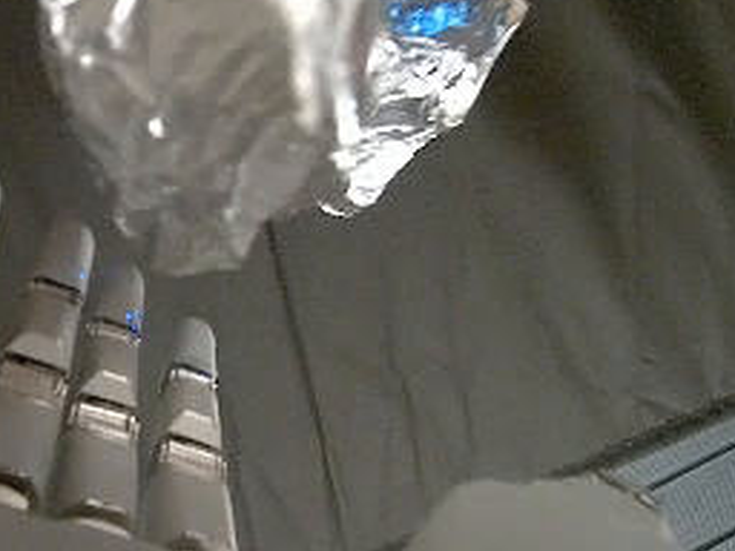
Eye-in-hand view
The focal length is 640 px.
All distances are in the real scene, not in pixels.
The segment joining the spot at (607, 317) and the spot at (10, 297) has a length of 616 mm.
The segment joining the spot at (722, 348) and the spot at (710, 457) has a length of 1289 mm.
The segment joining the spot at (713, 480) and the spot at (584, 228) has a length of 1469 mm.
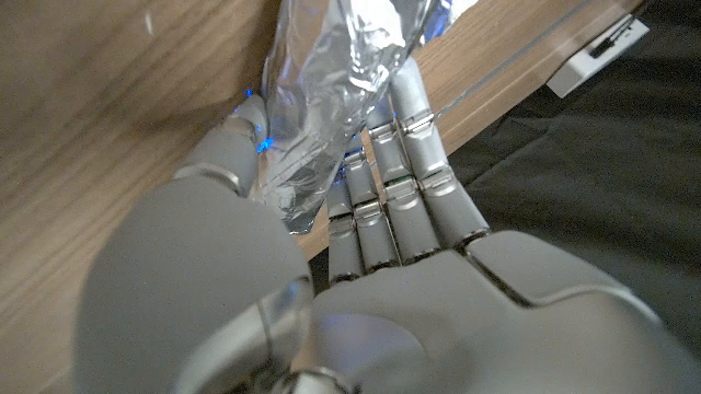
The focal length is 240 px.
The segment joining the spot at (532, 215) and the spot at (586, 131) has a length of 201 mm.
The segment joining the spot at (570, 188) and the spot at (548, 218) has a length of 72 mm.
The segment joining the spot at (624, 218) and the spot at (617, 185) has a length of 62 mm.
